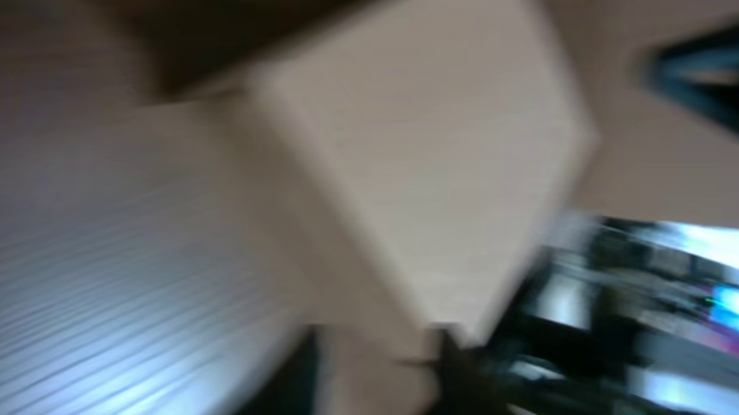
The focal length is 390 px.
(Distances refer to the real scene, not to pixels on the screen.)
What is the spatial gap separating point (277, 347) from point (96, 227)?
0.443ft

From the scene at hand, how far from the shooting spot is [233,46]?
217 millimetres

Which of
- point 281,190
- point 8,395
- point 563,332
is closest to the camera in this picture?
point 8,395

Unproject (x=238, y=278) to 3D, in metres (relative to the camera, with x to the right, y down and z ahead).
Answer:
(-0.079, 0.043, 0.235)

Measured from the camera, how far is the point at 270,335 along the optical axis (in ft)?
0.842

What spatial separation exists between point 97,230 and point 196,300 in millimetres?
63

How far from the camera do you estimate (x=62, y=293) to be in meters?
0.171

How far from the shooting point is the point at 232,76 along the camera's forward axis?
0.218 m

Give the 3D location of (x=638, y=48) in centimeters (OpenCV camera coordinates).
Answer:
(44.4, -26.2, 62.8)

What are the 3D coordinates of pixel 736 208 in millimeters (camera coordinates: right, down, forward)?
(721, 1, 747)

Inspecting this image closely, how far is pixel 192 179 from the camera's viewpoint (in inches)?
8.19

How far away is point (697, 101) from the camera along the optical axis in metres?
0.210

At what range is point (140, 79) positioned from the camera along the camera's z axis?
0.185 meters

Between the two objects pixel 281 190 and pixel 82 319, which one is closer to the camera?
pixel 82 319

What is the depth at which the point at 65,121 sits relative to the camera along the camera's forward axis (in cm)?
16.5

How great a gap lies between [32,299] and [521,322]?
499 millimetres

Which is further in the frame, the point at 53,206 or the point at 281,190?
the point at 281,190

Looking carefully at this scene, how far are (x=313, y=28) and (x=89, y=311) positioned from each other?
205mm

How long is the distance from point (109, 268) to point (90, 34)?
0.105m

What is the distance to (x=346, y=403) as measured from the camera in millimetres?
321

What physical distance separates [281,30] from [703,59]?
23.5cm

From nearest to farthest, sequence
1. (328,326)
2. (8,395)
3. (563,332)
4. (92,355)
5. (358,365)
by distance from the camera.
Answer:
(8,395)
(92,355)
(328,326)
(358,365)
(563,332)

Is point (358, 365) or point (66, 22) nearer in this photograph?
point (66, 22)
